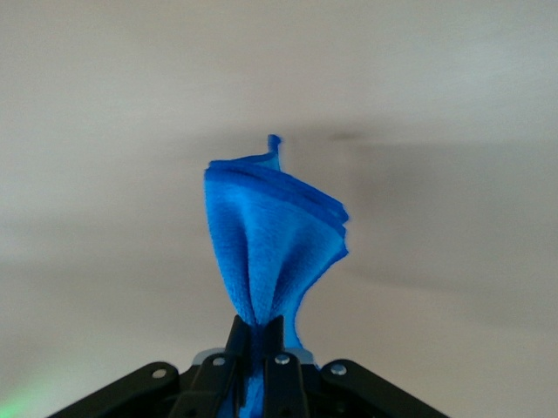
[request] what depth is the towel at (271, 246) at
[reply] Roughly 5.7 in
[request] what depth is the point at (82, 178) at
[reply] Roughly 17.4 in
[request] what depth is the point at (15, 121) at
[reply] Roughly 17.9 in
[request] what depth is the point at (529, 288) at
[reply] Roughly 11.9 in
[request] what depth is the point at (496, 37) at
[reply] Roughly 10.3 in
[request] what depth is the point at (448, 174) at
[reply] Roughly 11.8 in
[request] I'd like the distance from the camera to the point at (185, 131).
[reply] Roughly 14.7 in
[request] What's the depth to the point at (103, 142)?
[reply] Roughly 16.3 in
